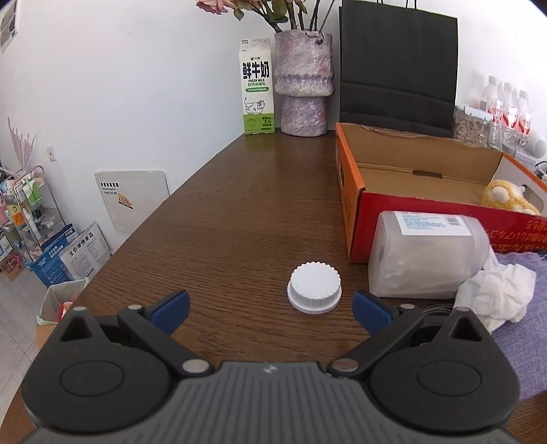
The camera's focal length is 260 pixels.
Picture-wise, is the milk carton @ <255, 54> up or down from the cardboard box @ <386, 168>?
up
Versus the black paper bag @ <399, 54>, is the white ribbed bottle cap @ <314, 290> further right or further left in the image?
left
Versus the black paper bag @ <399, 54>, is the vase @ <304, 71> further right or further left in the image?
left
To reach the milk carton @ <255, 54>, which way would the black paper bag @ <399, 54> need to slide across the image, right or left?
left
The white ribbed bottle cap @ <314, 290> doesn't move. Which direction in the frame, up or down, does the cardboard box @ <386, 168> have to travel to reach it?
down
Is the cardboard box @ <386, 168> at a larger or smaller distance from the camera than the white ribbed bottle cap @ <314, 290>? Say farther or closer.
farther
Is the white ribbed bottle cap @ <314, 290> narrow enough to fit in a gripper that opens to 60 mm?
yes
